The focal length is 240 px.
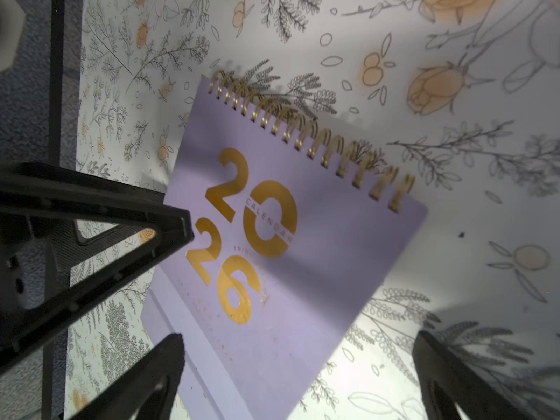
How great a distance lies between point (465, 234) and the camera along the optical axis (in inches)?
3.30

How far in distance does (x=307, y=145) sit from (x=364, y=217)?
0.150 feet

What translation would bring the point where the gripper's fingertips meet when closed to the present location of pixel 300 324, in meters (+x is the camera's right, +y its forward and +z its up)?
(0.005, 0.032, -0.006)

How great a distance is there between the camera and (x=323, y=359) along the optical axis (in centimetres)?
12.0

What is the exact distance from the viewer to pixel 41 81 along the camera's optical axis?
364mm

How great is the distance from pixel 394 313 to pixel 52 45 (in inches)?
20.94

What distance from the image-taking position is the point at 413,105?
0.093 meters

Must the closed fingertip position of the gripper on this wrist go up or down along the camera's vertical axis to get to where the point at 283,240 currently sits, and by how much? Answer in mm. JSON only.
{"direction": "up", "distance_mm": 35}

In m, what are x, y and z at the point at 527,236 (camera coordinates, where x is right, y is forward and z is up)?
(0.083, 0.074, -0.008)

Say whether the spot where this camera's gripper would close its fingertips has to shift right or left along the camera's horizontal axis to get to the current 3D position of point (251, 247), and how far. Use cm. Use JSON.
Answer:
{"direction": "left", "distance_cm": 2.4}

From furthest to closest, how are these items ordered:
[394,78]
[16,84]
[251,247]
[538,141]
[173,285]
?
[16,84] > [173,285] > [251,247] > [394,78] > [538,141]

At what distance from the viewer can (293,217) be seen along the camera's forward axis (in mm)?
127

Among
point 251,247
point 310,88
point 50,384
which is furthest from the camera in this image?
point 50,384

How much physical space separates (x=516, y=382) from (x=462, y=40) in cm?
11.6

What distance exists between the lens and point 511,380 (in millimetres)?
76

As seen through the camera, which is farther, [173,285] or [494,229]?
[173,285]

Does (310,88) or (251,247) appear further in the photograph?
(251,247)

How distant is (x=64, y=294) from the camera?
0.097m

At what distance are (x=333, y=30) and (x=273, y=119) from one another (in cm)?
4.9

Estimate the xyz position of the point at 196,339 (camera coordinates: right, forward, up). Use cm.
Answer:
(-6.2, 17.9, -9.0)

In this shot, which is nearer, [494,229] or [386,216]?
[494,229]

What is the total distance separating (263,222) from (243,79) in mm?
85

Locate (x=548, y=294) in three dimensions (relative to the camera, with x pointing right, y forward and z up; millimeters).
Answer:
(88, 71, -26)

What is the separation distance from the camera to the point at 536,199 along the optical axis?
0.072 metres

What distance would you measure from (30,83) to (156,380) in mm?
467

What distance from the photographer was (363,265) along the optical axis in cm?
10.6

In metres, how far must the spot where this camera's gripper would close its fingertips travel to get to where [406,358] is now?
0.048
